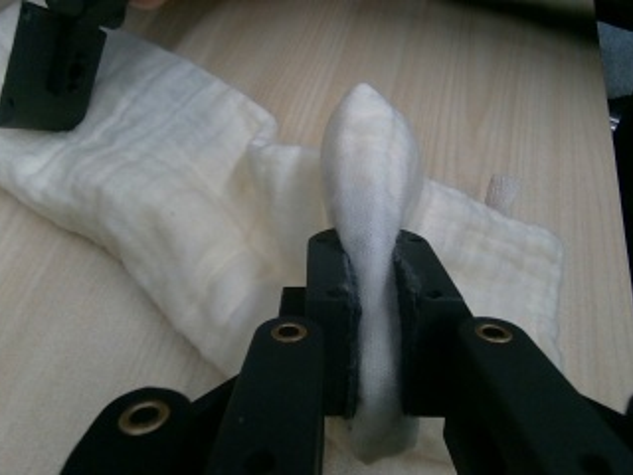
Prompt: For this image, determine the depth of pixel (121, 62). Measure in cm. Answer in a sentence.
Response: The depth of pixel (121, 62) is 17.0 cm.

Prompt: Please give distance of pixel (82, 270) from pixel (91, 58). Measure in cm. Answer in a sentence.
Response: The Euclidean distance from pixel (82, 270) to pixel (91, 58) measures 6.5 cm.

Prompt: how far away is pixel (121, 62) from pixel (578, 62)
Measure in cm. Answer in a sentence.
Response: Pixel (578, 62) and pixel (121, 62) sit about 22.3 cm from each other.

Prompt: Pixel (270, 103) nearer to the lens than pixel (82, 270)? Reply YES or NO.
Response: NO

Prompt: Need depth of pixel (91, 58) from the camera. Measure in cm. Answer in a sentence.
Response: The range from the camera to pixel (91, 58) is 12.9 cm.

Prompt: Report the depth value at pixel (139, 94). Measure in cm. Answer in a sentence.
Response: The camera's distance to pixel (139, 94) comes out to 16.3 cm.

